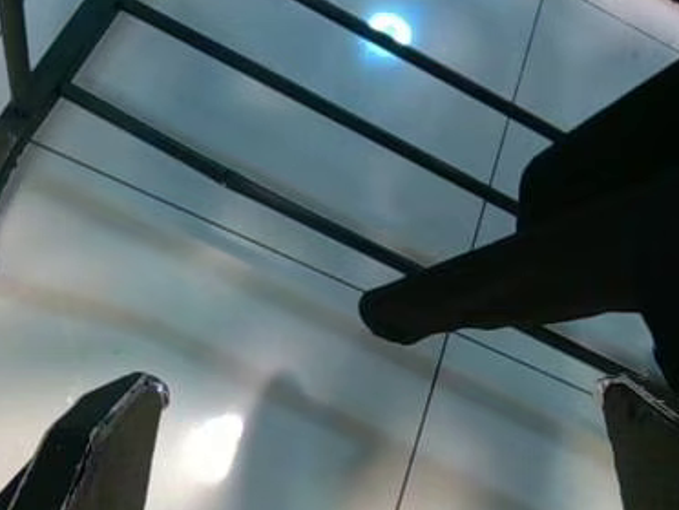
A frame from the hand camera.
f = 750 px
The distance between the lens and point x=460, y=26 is 94.3 cm.
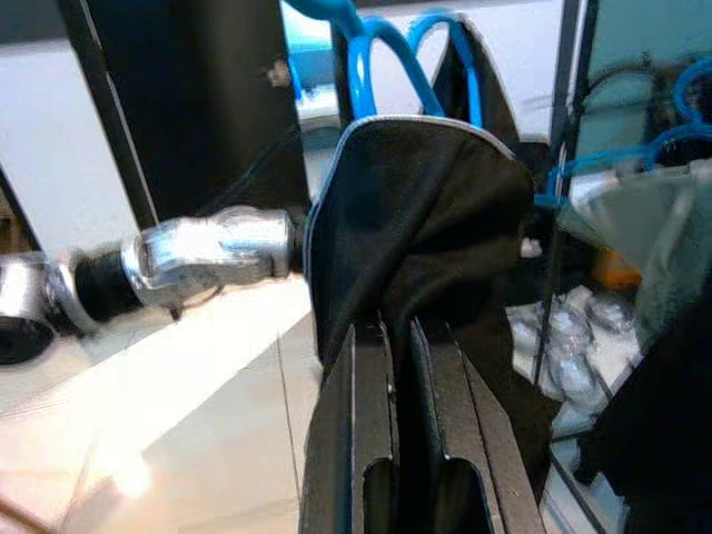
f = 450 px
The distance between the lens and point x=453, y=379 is 7.9 cm.
